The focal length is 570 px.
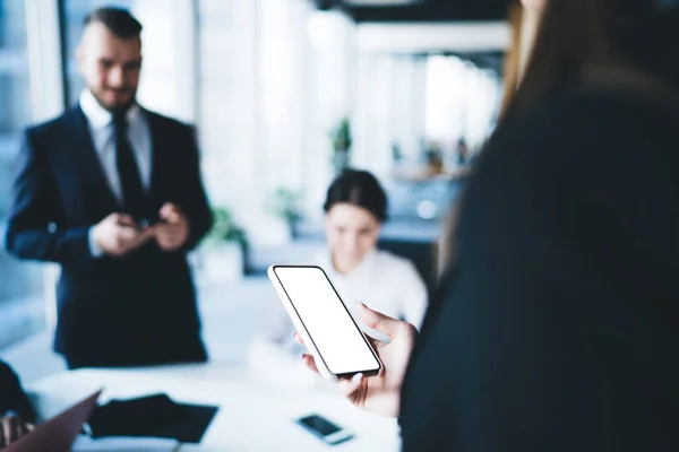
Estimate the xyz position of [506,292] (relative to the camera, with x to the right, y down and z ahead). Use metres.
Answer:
(0.12, 0.05, 0.42)

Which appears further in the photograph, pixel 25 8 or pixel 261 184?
pixel 261 184

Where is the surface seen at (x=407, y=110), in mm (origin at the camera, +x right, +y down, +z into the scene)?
(1883, -3191, 15688)

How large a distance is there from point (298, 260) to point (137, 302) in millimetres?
4348

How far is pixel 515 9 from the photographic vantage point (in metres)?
7.38

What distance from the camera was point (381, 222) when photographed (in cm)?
235

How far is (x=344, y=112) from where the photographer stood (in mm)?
9766

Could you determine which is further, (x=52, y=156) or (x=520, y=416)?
(x=52, y=156)

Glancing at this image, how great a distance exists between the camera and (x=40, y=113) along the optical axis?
11.2ft

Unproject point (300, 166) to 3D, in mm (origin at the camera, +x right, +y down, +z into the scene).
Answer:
(-564, -858, 8234)

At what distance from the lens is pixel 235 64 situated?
6.38 meters

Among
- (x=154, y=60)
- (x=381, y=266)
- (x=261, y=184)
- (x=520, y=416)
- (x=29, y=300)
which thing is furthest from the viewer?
(x=261, y=184)

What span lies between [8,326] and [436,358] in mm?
3995

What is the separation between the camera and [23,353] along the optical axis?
339 cm

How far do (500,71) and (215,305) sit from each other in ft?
48.3

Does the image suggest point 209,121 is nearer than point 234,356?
No

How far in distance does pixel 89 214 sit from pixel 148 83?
11.4 feet

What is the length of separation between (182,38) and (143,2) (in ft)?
1.58

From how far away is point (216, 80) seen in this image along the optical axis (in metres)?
5.94

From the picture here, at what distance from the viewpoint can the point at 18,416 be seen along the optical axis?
1271mm

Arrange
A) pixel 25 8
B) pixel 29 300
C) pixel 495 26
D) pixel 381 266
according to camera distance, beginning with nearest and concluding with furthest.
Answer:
1. pixel 381 266
2. pixel 25 8
3. pixel 29 300
4. pixel 495 26

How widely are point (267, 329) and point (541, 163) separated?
171cm

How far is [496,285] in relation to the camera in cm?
42
